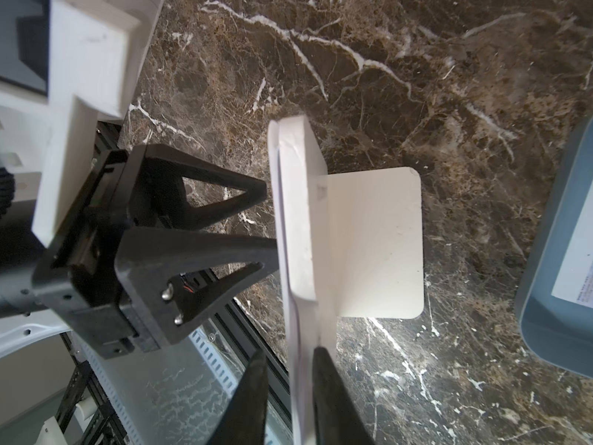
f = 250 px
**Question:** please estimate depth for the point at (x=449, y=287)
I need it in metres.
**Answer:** roughly 0.254 metres

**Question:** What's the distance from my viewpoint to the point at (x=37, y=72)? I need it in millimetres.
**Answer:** roughly 78 millimetres

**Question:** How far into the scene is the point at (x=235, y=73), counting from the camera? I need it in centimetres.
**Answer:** roughly 32.8 centimetres

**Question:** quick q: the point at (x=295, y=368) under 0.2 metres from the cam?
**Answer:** yep

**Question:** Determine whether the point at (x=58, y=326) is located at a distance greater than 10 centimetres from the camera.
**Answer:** yep

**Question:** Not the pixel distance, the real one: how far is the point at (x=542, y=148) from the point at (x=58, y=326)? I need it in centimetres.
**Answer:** roughly 50.2 centimetres

